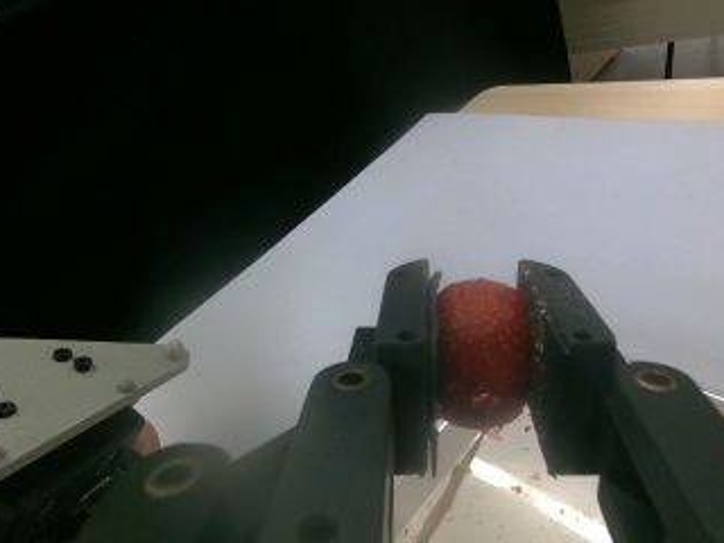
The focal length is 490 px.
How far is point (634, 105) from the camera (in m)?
0.46
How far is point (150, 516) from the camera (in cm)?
5.0
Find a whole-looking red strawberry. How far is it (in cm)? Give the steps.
Position in the image: (480, 311)
Edge pixels: (483, 279), (483, 428)
Apparent size = 428 - 279 = 149 px
True size ~ 2.9 cm
Depth = focal length * true size / apparent size = 490 * 2.9 / 149 = 9.5 cm
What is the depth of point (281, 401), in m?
0.33
